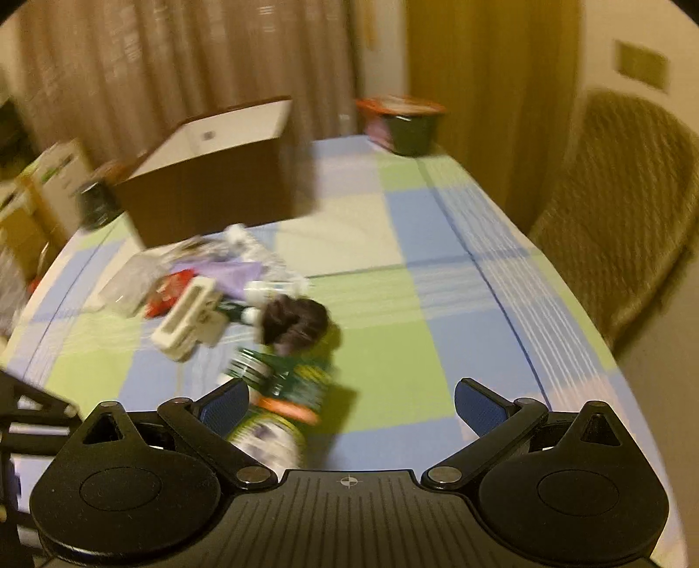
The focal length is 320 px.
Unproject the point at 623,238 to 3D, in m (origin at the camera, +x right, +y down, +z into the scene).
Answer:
(0.581, -0.137, 0.498)

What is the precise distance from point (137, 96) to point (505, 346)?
1.716 metres

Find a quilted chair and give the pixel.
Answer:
(625, 210)

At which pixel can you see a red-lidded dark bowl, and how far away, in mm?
[402,122], 476 mm

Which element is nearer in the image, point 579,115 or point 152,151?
point 152,151

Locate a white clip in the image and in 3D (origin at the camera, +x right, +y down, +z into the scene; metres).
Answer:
(192, 319), at (-0.140, 0.015, 0.270)

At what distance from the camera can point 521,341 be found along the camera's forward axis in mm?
249

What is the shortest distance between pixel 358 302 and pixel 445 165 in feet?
1.117

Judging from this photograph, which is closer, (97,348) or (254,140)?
(97,348)

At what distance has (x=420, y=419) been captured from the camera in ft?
0.705

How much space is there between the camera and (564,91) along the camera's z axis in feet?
1.896

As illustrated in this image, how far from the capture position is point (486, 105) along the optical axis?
626 millimetres

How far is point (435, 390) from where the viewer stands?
23.0cm

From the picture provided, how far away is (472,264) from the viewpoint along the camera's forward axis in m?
0.324

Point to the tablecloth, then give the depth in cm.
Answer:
[437, 306], 28.8 cm

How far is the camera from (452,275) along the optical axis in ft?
1.033

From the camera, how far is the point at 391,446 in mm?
204

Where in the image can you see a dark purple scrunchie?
(297, 323)

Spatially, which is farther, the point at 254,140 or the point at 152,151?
the point at 254,140

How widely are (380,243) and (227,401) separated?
11.28 inches

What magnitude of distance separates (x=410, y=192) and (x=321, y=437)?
1.176ft

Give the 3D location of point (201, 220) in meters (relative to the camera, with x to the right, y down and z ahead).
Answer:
(-0.197, -0.110, 0.396)
